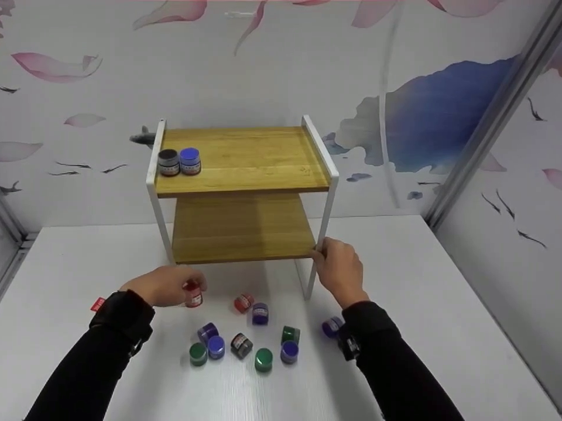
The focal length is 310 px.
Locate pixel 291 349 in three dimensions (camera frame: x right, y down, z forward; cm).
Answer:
(1.8, 27.2, 61.7)

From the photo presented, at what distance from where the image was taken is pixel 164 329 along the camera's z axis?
0.639 m

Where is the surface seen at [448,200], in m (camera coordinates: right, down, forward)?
(0.462, -0.027, 0.935)

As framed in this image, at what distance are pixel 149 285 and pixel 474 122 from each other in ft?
2.656

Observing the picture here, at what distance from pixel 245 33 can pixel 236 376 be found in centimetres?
64.9

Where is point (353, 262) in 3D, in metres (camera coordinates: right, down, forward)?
(0.120, 0.089, 0.550)

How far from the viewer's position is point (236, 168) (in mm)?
521

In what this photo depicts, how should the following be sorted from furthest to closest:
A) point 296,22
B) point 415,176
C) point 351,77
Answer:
1. point 415,176
2. point 351,77
3. point 296,22

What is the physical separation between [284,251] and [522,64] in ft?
2.029

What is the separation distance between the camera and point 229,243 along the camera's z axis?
0.622 m

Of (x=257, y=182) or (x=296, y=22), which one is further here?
(x=296, y=22)

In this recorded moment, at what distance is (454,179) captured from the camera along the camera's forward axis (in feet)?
2.944

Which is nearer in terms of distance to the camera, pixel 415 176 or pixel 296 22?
pixel 296 22

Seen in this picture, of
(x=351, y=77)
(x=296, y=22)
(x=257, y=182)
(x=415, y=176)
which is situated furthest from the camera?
(x=415, y=176)

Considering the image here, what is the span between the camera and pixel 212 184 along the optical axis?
1.583 ft

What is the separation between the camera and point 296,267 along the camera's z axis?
804 mm

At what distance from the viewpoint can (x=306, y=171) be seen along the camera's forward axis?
1.737 ft

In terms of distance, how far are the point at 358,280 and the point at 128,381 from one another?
18.06 inches

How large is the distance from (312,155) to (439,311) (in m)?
0.463

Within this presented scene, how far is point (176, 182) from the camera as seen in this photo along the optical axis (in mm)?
478

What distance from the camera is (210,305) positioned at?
690 mm

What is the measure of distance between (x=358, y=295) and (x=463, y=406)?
12.86 inches
